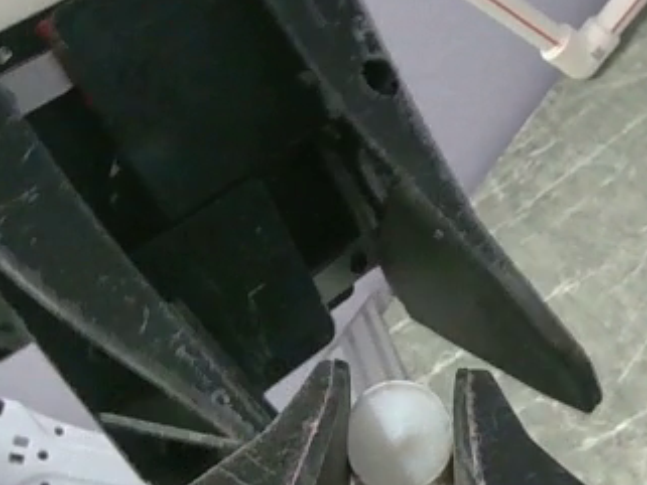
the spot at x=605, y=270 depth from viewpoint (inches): 25
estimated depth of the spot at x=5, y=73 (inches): 7
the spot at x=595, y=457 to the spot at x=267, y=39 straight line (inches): 18
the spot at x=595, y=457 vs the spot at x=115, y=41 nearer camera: spot at x=115, y=41
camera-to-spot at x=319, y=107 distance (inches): 8
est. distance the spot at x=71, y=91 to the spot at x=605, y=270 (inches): 20
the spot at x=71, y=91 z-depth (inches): 7
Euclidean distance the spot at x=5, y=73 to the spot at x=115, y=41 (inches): 1
